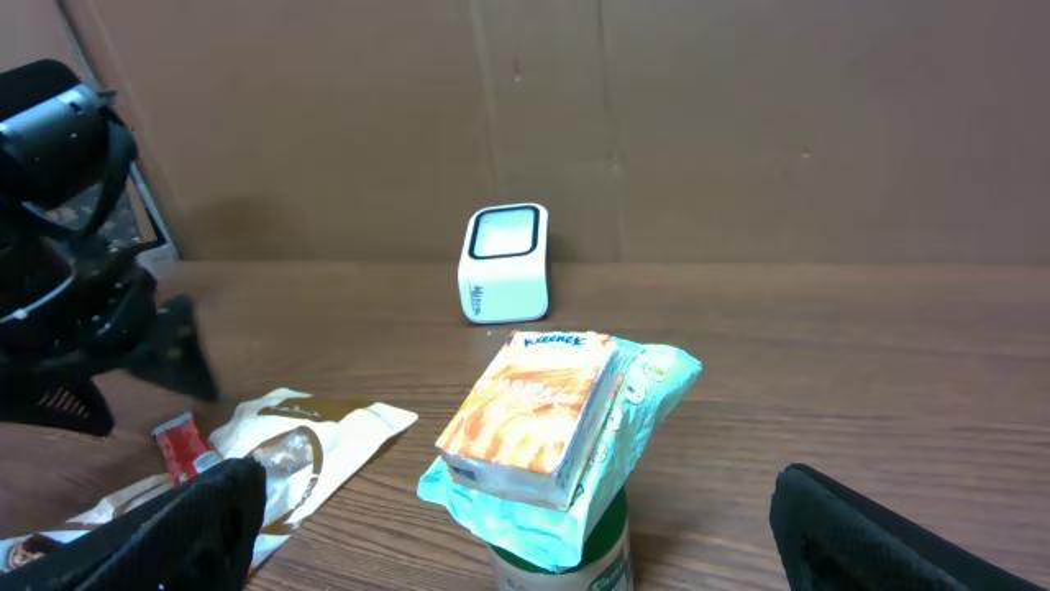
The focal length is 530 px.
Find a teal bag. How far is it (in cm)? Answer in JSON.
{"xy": [647, 417], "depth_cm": 23.8}
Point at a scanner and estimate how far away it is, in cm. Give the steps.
Pixel: (504, 261)
Edge pixels: (458, 265), (548, 263)
Apparent size = √((548 - 458)² + (265 - 263)²) = 90 px
Real size ≈ 9.2 cm
Depth = focal length · real size / apparent size = 530 · 9.2 / 90 = 54.2 cm
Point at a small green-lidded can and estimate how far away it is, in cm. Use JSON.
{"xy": [606, 567], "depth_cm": 22.0}
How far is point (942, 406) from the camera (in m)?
0.348
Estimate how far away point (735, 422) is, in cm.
36.5
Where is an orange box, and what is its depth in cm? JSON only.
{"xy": [534, 409], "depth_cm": 20.8}
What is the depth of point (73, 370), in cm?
31.1
